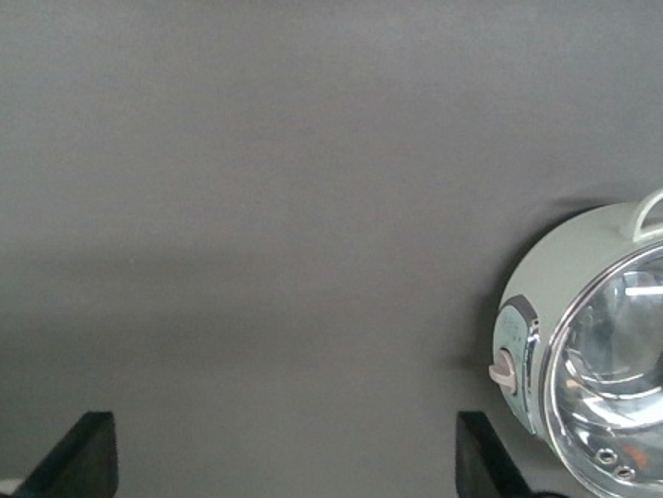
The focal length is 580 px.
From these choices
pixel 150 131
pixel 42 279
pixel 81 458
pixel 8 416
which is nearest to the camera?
pixel 81 458

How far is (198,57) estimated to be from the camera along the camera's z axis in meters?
0.52

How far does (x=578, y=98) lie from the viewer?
0.54 meters

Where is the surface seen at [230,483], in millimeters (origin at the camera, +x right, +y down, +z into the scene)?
(-110, 254, 634)

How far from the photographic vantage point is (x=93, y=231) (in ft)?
1.83

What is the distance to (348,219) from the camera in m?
0.56

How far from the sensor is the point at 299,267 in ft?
1.88

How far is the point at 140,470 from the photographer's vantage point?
62.8 cm

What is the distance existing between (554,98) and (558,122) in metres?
0.02

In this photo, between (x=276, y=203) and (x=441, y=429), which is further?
(x=441, y=429)

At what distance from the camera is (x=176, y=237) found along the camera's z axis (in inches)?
22.13

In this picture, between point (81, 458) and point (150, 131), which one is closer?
point (81, 458)

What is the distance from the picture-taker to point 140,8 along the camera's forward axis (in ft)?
1.67

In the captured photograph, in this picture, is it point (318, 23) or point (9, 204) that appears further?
point (9, 204)

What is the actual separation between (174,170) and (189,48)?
11.3cm

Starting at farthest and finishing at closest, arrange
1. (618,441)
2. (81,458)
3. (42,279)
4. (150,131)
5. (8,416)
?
1. (8,416)
2. (42,279)
3. (150,131)
4. (618,441)
5. (81,458)

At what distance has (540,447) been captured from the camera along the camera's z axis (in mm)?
630

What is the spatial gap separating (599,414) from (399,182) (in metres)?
0.28

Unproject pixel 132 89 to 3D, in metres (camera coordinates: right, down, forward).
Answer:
(-0.184, -0.148, 0.525)

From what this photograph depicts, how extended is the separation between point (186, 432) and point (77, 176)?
28.9cm

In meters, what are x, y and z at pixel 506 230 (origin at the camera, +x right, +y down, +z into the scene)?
(0.169, -0.019, 0.567)

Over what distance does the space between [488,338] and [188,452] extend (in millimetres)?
338

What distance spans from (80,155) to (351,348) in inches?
12.85
